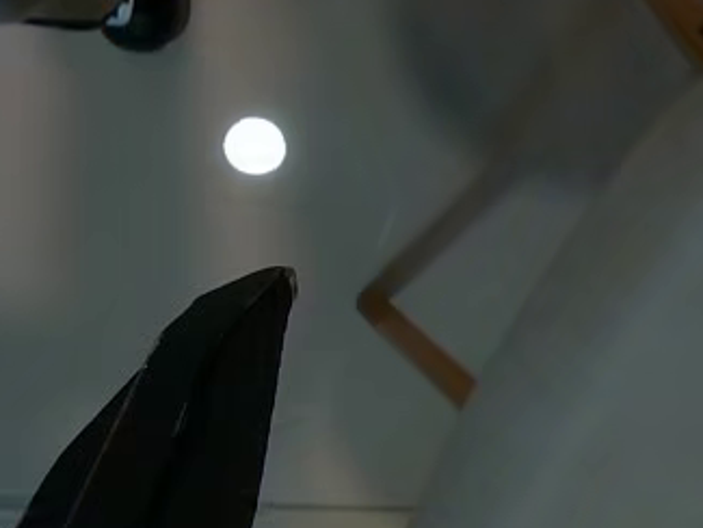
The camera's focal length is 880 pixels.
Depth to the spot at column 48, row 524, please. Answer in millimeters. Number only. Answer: 74
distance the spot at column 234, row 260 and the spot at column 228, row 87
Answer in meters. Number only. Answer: 0.146
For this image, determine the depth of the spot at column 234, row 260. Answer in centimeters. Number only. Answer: 73.0
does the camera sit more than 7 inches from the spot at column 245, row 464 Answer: No.
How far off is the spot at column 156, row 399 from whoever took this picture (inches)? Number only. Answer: 3.3
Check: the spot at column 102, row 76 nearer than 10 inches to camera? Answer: No.
